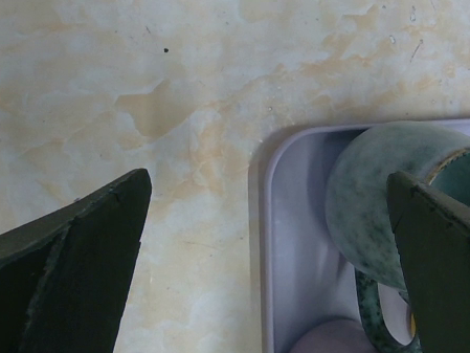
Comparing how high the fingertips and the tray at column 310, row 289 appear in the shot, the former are higher.
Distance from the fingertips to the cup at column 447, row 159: 3.7 in.
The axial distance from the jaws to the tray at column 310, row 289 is 0.4 in.
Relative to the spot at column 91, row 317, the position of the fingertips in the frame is higher.
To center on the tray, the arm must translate right.
